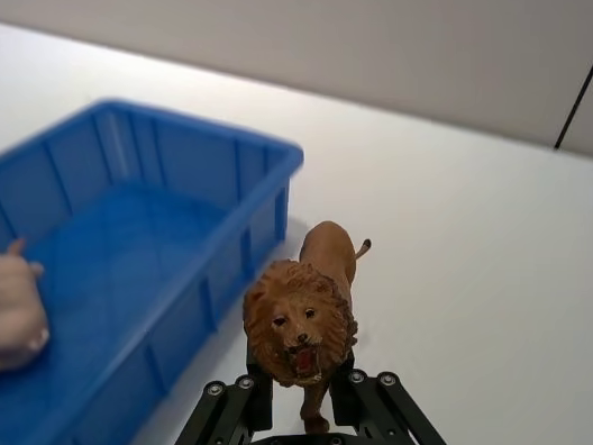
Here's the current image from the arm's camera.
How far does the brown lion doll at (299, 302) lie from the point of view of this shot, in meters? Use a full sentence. Relative to the camera, the brown lion doll at (299, 302) sits at a depth of 0.138 m.
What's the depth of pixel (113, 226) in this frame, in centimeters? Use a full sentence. In camera coordinates, pixel (113, 226) has a depth of 33.4 cm.
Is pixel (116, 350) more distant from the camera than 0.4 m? No
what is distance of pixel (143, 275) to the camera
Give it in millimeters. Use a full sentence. Pixel (143, 275) lies at roughly 299 mm from the camera.
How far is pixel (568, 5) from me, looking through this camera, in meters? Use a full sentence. The depth of pixel (568, 5) is 0.390 m.
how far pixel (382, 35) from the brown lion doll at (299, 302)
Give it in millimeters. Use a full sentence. The real-world distance between pixel (382, 35) and the brown lion doll at (299, 302) is approximately 414 mm.
